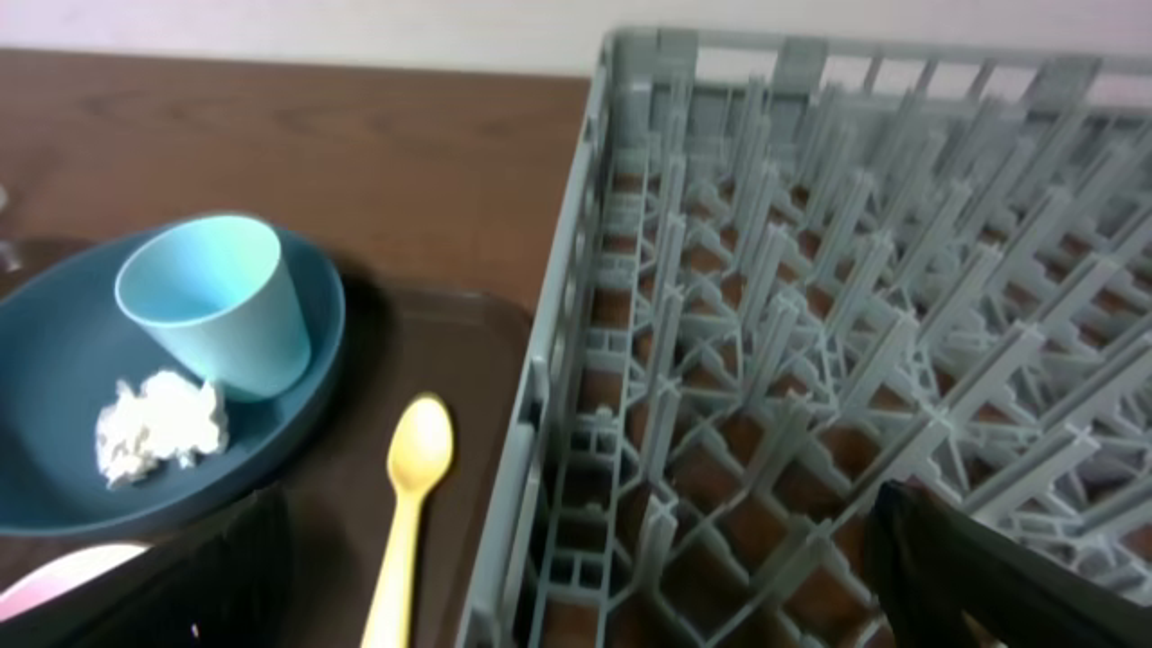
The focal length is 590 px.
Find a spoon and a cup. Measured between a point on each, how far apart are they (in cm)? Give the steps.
Spoon: pixel (422, 438), depth ≈ 31.2 cm
Cup: pixel (206, 290), depth ≈ 31.6 cm
Difference across the image ≈ 14.3 cm
Depth difference = 31.6 - 31.2 = 0.4 cm
Total distance = √(difference across the image² + depth difference²) = √(14.3² + 0.4²) = 14.3 cm
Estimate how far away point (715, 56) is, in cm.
45.0
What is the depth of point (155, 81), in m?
0.586
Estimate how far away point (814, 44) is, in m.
0.423
